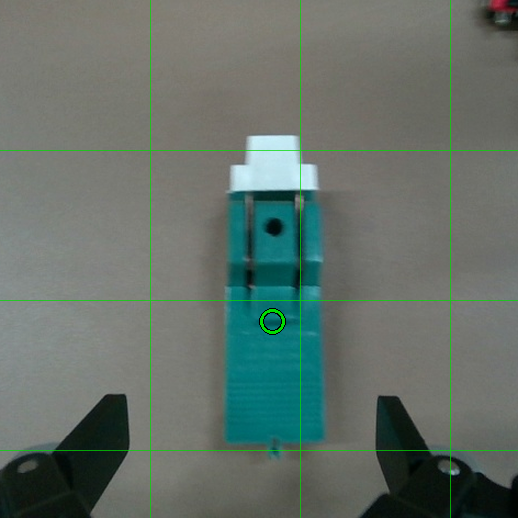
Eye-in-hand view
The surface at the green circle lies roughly 4.3 cm from the fingertips.
